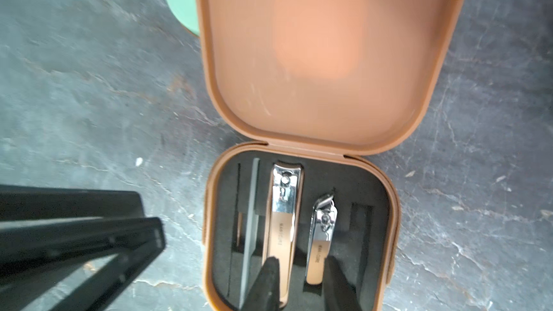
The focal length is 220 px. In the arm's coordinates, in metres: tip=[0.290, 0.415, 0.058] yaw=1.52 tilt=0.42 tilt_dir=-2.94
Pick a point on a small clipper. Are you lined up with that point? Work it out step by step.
Small clipper: pixel (325, 211)
Where the gripper would land: (309, 240)
Error right in the image ≈ 0.009 m
Error up in the image ≈ 0.017 m
Image right, in the arm's axes = (cos(yaw), sin(yaw)) = (cos(1.52), sin(1.52)) = (0.051, 0.999)
Image up, in the arm's axes = (-sin(yaw), cos(yaw)) = (-0.999, 0.051)
Move = error right × image right + error up × image up = 0.009 × (0.051, 0.999) + 0.017 × (-0.999, 0.051) = (-0.017, 0.010) m
Goal = tip + move = (0.290, 0.415) + (-0.017, 0.010) = (0.273, 0.425) m
Distance to move = √((-0.017)² + 0.010²) = 0.01972 m
Lined up (within 0.02 m)? 0.01972 < 0.02, so yes
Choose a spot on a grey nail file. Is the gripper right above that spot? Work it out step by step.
Grey nail file: pixel (253, 219)
Where the gripper would land: (309, 240)
Error right in the image ≈ -0.034 m
Error up in the image ≈ 0.011 m
Image right, in the arm's axes = (cos(yaw), sin(yaw)) = (cos(1.52), sin(1.52)) = (0.051, 0.999)
Image up, in the arm's axes = (-sin(yaw), cos(yaw)) = (-0.999, 0.051)
Move = error right × image right + error up × image up = -0.034 × (0.051, 0.999) + 0.011 × (-0.999, 0.051) = (-0.013, -0.033) m
Goal = tip + move = (0.290, 0.415) + (-0.013, -0.033) = (0.277, 0.382) m
Distance to move = √((-0.013)² + (-0.033)²) = 0.035 m
Lined up (within 0.02 m)? 0.035 ≥ 0.02, so no
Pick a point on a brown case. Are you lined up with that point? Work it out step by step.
Brown case: pixel (325, 42)
Where the gripper would land: (309, 240)
Error right in the image ≈ 0.008 m
Error up in the image ≈ 0.099 m
Image right, in the arm's axes = (cos(yaw), sin(yaw)) = (cos(1.52), sin(1.52)) = (0.051, 0.999)
Image up, in the arm's axes = (-sin(yaw), cos(yaw)) = (-0.999, 0.051)
Move = error right × image right + error up × image up = 0.008 × (0.051, 0.999) + 0.099 × (-0.999, 0.051) = (-0.098, 0.013) m
Goal = tip + move = (0.290, 0.415) + (-0.098, 0.013) = (0.192, 0.428) m
Distance to move = √((-0.098)² + 0.013²) = 0.099 m
Lined up (within 0.02 m)? 0.099 ≥ 0.02, so no
